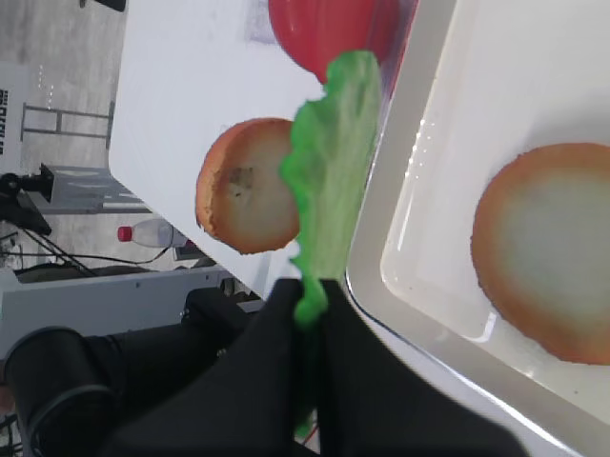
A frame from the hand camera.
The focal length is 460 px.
farther from camera: the surface at (394, 87) than the surface at (563, 219)?
A) Yes
B) No
-> A
Is the surface at (211, 404) nearer the camera than the surface at (478, 208), or is it the reverse?
A) the surface at (478, 208)
B) the surface at (211, 404)
-> B
What depth does the camera see the surface at (203, 224) at?
A) 0.285 meters
B) 0.599 meters
-> A
What's the camera's distance to the surface at (118, 32)?
A) 2.721 meters
B) 5.138 meters
C) 1.441 meters
-> A
Tell me the distance between the camera and the surface at (355, 407).
A) 0.112 meters
B) 0.037 meters
C) 0.064 meters
D) 0.195 meters
-> C
